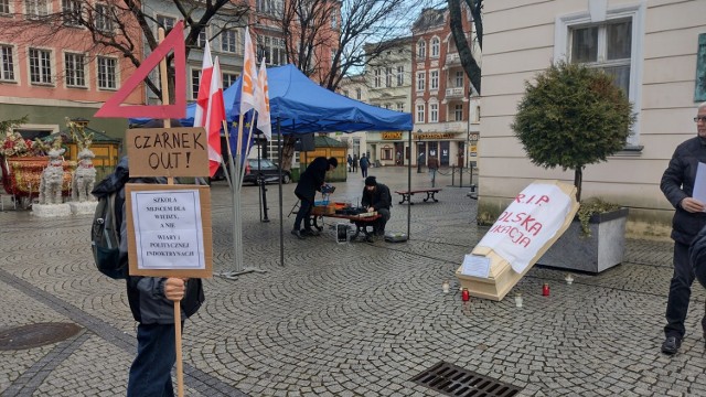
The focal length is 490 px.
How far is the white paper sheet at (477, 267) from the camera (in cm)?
548.4
